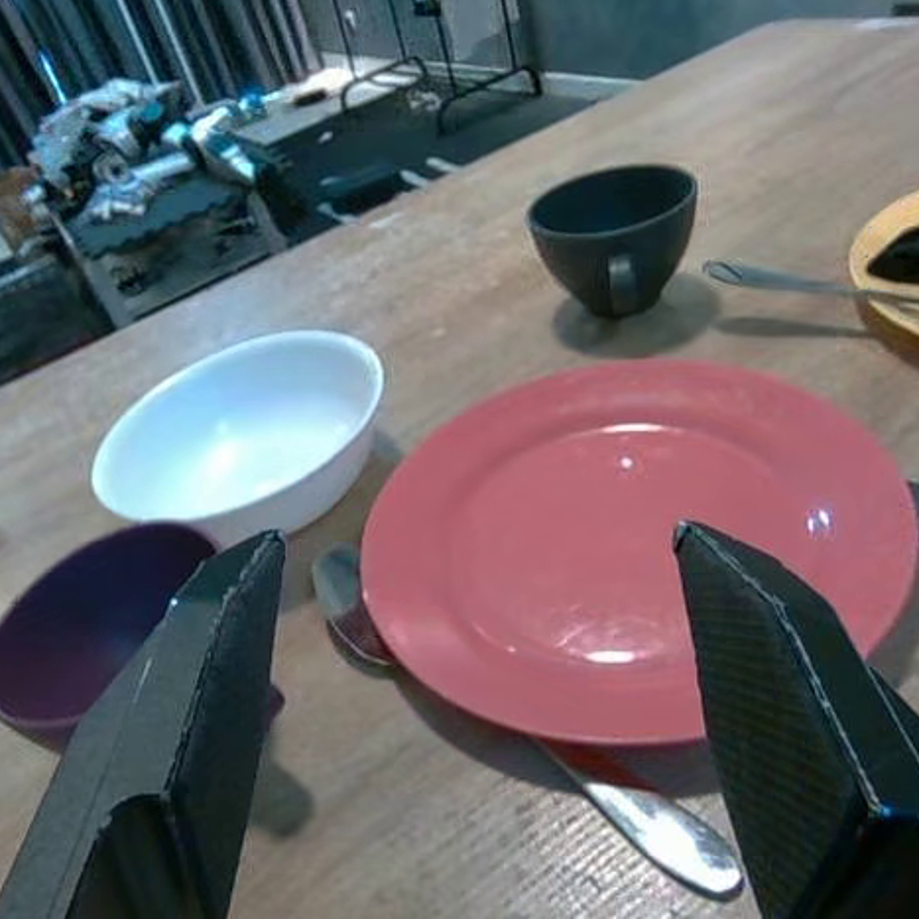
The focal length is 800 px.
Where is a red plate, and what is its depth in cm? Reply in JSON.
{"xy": [520, 575], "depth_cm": 33.5}
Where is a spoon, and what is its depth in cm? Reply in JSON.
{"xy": [660, 829], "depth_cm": 24.1}
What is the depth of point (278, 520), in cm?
37.3
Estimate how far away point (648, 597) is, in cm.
30.8
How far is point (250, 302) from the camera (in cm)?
66.7
